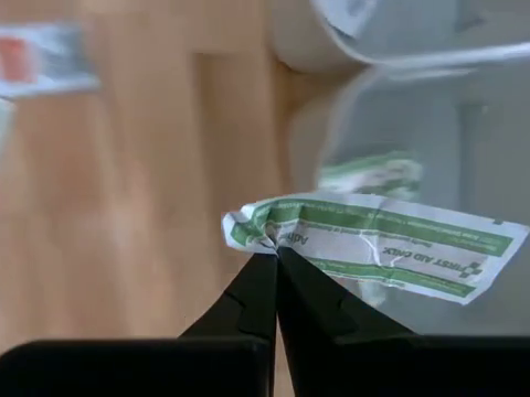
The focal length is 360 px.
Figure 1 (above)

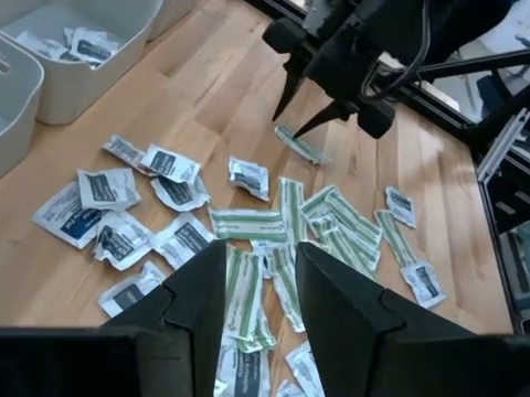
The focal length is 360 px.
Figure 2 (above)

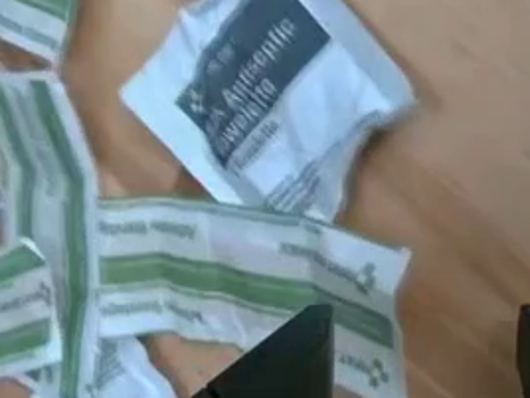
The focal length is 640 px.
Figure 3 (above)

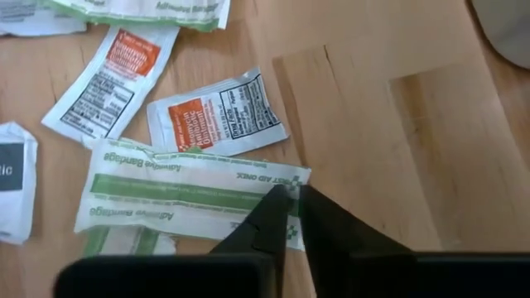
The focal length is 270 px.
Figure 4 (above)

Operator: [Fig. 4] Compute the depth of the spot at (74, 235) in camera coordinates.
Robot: Relative to the camera, the spot at (74, 235) sits at a depth of 9.3 centimeters.
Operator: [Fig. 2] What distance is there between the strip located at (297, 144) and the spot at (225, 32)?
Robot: The spot at (225, 32) lies at a distance from the strip located at (297, 144) of about 23.6 centimeters.
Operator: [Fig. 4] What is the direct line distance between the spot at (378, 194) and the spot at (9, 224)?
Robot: Straight-line distance, the spot at (378, 194) to the spot at (9, 224): 12.8 centimeters.
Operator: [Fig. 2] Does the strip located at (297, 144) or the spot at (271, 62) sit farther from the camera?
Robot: Of the pair the strip located at (297, 144) and the spot at (271, 62), the one farther out is the spot at (271, 62).
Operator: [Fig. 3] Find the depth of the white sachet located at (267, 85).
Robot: Along the camera's viewing axis, the white sachet located at (267, 85) is 12.9 centimeters out.
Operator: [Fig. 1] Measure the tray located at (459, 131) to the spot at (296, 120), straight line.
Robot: In the real scene, the tray located at (459, 131) and the spot at (296, 120) are separated by 11.6 centimeters, point to point.
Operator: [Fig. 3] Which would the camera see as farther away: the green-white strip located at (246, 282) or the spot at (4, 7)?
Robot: Looking at the green-white strip located at (246, 282) and the spot at (4, 7), the one further back is the spot at (4, 7).
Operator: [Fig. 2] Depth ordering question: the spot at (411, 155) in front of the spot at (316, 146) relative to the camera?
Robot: No
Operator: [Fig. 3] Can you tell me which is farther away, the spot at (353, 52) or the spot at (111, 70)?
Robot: Comparing how far the spot at (353, 52) and the spot at (111, 70) are from the camera, the farther is the spot at (111, 70).
